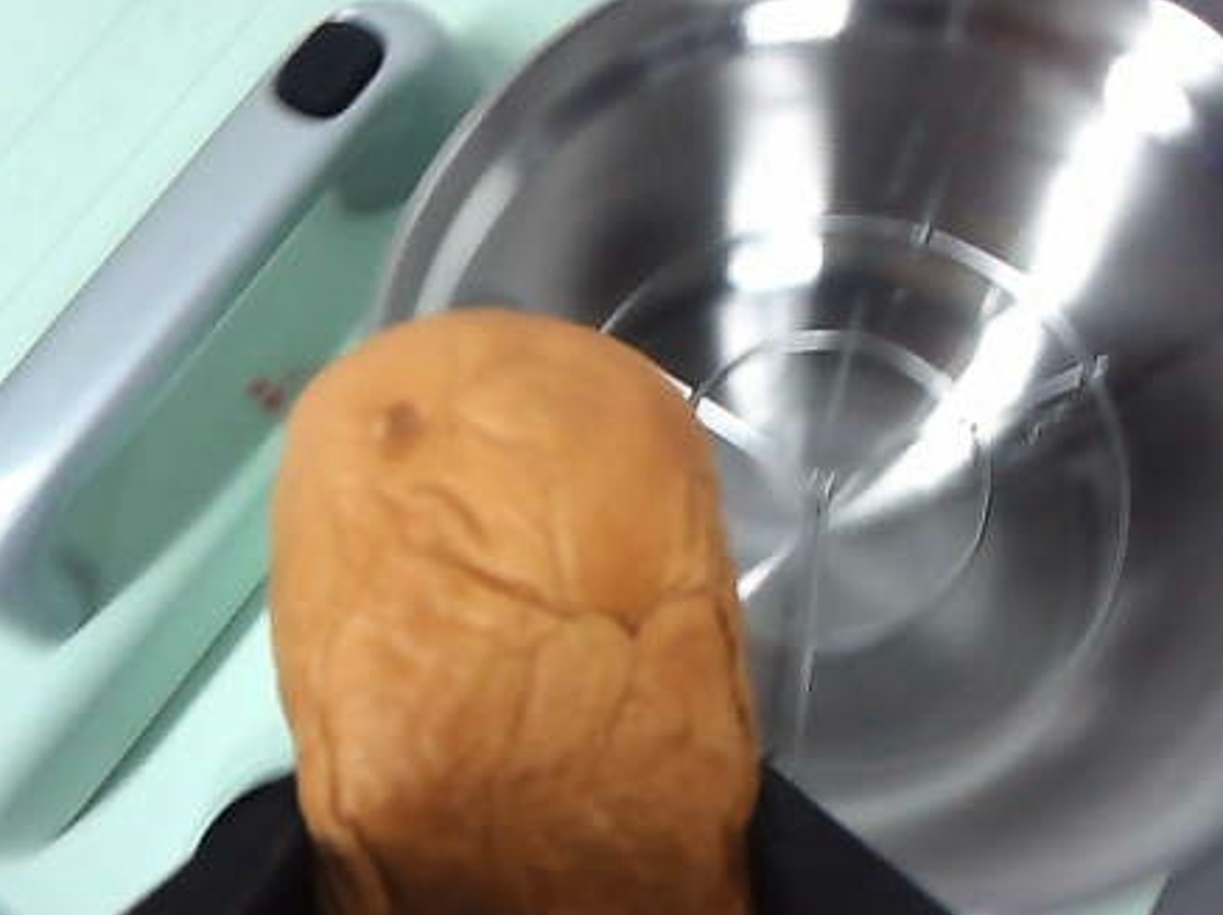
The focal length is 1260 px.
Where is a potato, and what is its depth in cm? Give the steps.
Position in the image: (521, 709)
Opposite edges: (296, 770), (757, 733)
Span in pixels = √((757 - 296)² + (770 - 733)²) = 462 px
Actual span ≈ 4.1 cm
Depth = focal length · actual span / span in pixels = 1260 · 4.1 / 462 = 11.2 cm
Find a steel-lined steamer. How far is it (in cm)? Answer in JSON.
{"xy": [924, 401], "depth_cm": 24.6}
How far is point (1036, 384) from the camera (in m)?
0.237
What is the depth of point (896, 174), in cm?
23.1
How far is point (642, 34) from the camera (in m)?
0.214
